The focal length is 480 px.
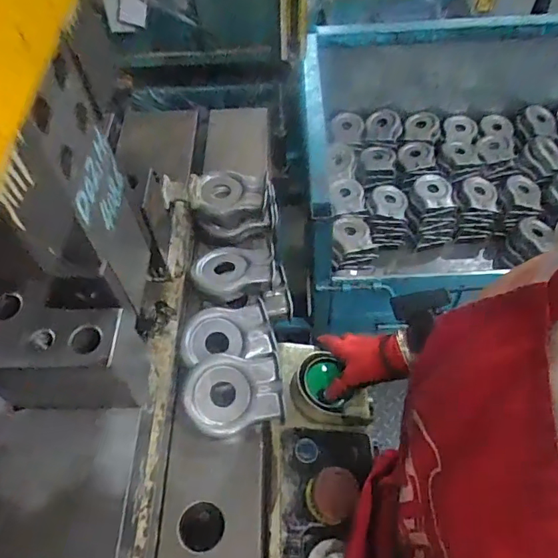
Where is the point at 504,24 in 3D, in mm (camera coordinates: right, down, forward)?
(444, -500, 954)

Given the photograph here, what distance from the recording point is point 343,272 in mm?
1132

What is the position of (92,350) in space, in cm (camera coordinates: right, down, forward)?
(-16.0, 6.1, 41.4)

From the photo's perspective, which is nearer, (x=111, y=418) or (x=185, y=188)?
(x=111, y=418)

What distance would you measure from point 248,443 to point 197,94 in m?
1.370

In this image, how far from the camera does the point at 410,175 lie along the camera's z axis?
1.183 meters

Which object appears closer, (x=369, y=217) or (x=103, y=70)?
(x=369, y=217)

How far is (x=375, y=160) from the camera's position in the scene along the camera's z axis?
4.005 feet

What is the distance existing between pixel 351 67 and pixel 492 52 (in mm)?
295

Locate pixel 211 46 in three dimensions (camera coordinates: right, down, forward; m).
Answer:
(-0.207, -0.710, 1.484)

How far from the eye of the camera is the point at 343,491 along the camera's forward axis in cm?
54.5

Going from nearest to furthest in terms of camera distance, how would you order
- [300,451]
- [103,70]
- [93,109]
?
[93,109] < [300,451] < [103,70]

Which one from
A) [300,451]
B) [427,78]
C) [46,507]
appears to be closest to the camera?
[46,507]

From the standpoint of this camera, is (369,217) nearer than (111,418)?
No

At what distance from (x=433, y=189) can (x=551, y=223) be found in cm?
27.0

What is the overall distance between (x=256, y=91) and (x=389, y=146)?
1.885ft

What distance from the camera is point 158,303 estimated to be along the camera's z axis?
25.96 inches

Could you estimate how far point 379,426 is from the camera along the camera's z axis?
0.779m

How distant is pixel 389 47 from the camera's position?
102.8 cm

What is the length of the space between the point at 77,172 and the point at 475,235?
3.287ft

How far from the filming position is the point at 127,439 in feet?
1.537

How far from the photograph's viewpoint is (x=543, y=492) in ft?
0.726

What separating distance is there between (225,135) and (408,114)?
517mm
